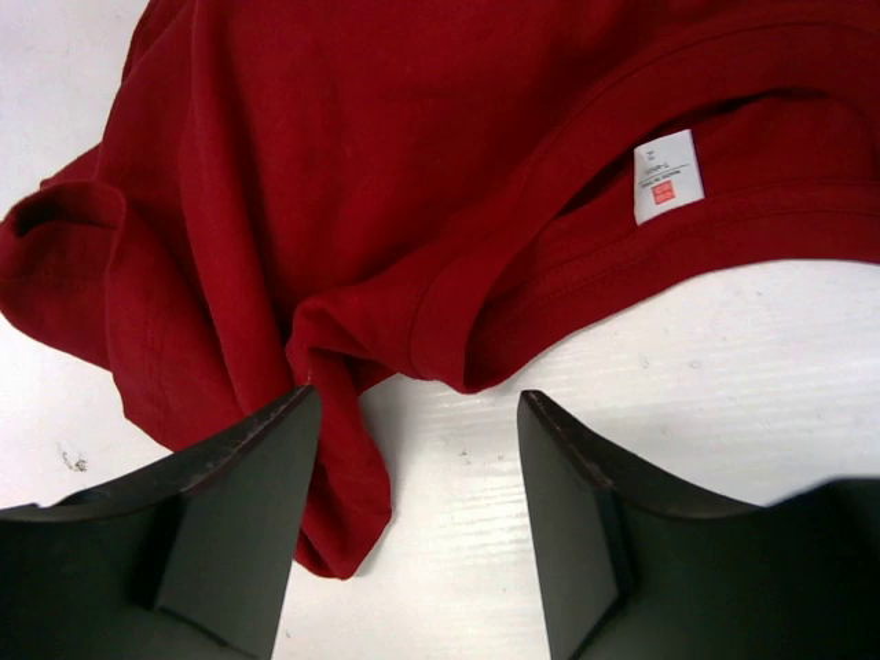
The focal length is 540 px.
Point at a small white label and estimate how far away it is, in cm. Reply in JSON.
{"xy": [667, 168], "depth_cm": 18.6}
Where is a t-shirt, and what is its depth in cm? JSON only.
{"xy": [332, 195], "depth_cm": 19.6}
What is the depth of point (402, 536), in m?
0.237
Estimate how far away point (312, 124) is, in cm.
18.5
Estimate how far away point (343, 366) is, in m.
0.198
